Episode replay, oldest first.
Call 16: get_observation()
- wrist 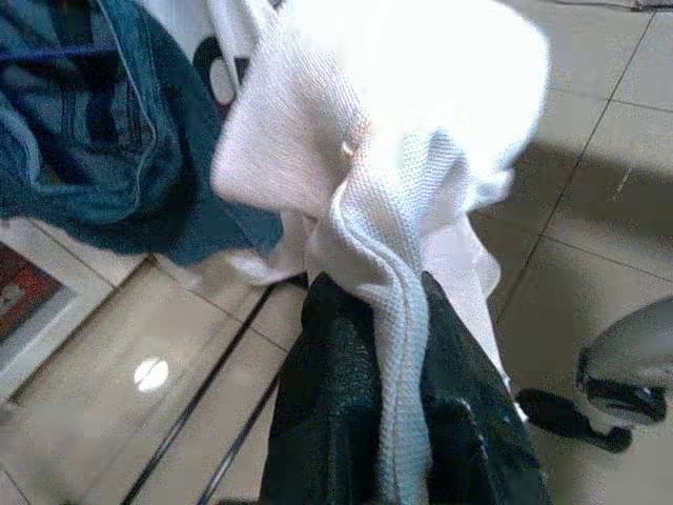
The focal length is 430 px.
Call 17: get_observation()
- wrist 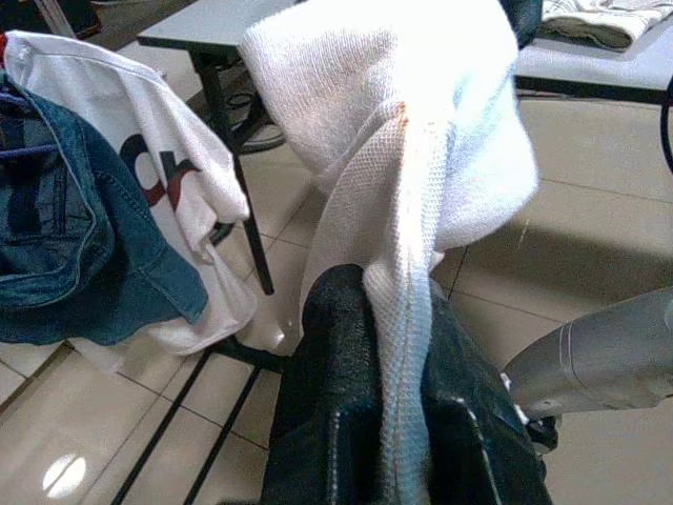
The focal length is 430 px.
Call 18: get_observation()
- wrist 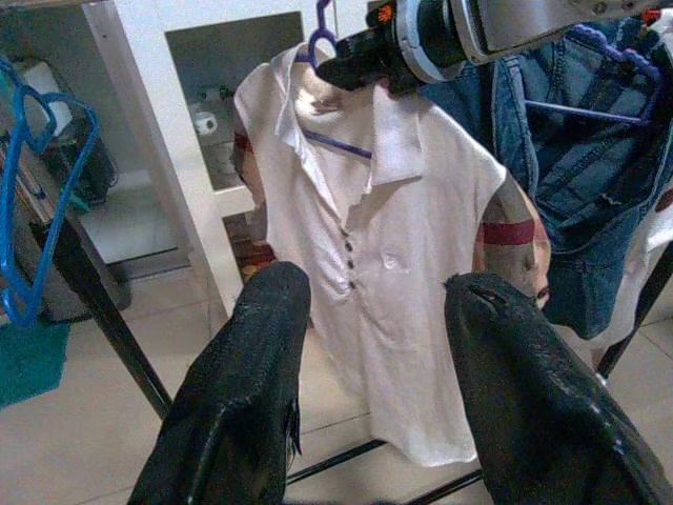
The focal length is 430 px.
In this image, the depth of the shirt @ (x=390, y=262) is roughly 17 in.
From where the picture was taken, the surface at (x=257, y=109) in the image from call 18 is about 19 in away.
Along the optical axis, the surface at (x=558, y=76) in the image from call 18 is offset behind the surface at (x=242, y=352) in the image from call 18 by 15 in.
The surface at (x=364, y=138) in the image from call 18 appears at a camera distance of 16 in.
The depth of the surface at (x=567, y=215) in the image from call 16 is 40 in.
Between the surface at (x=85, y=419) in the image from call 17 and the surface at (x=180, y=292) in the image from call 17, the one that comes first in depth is the surface at (x=180, y=292) in the image from call 17.
